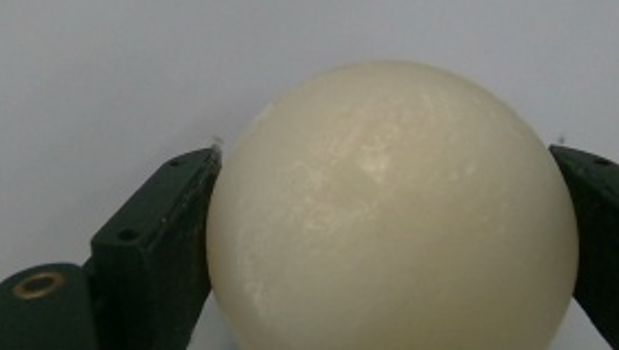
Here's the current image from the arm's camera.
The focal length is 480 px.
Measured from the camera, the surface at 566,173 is 8.7 cm away.
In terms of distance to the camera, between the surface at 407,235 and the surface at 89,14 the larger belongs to the surface at 89,14.
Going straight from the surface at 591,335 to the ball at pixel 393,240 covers 8.5 cm.
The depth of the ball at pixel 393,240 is 7.2 cm.
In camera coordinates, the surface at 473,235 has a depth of 7.2 cm.
